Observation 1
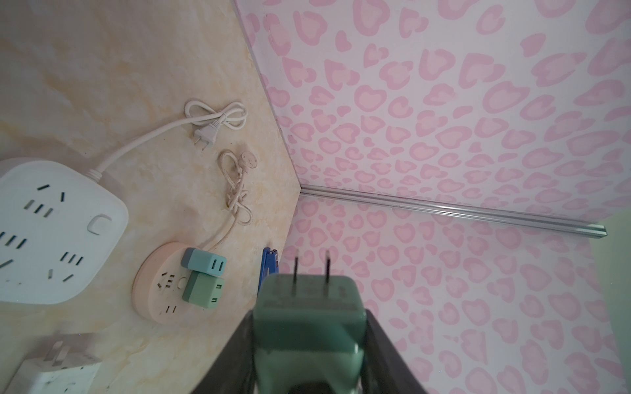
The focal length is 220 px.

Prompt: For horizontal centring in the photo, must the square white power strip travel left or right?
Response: right

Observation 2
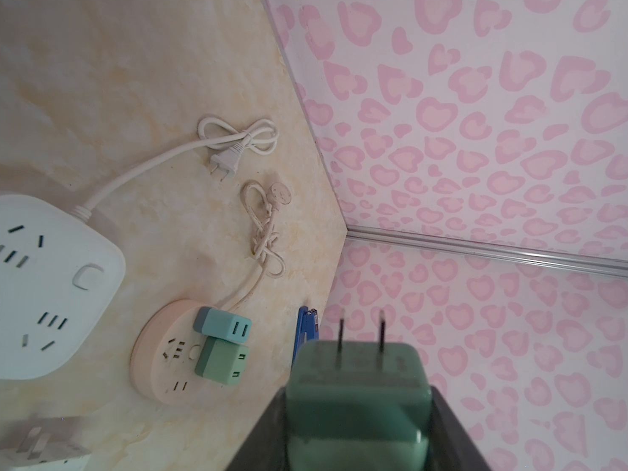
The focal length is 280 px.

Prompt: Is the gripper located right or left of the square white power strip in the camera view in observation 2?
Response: right

